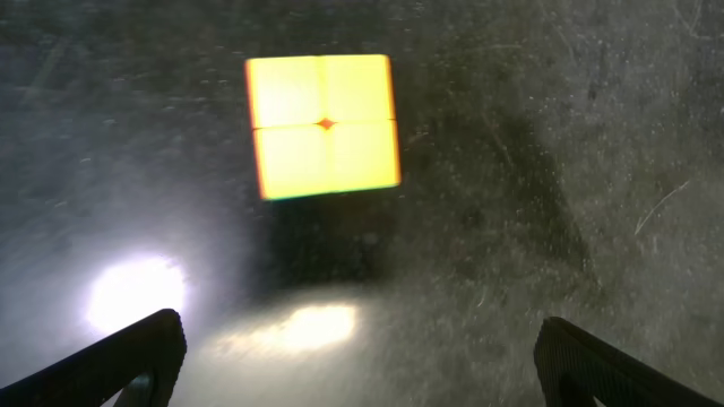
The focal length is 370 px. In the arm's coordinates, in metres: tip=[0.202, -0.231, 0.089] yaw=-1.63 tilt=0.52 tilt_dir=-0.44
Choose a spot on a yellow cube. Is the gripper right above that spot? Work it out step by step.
Yellow cube: at (325, 124)
Where the gripper would land: (326, 266)
Error right in the picture ≈ -0.007 m
Error up in the picture ≈ 0.059 m
Picture right, in the arm's axes = (cos(yaw), sin(yaw)) = (cos(-1.63), sin(-1.63)) = (-0.059, -0.998)
Picture up, in the arm's axes = (-sin(yaw), cos(yaw)) = (0.998, -0.059)
Move = error right × picture right + error up × picture up = -0.007 × (-0.059, -0.998) + 0.059 × (0.998, -0.059) = (0.059, 0.004) m
Goal = tip + move = (0.202, -0.231) + (0.059, 0.004) = (0.261, -0.227) m
Length of the move = √(0.059² + 0.004²) = 0.059 m
Lined up (within 0.02 m)? 0.059 ≥ 0.02, so no
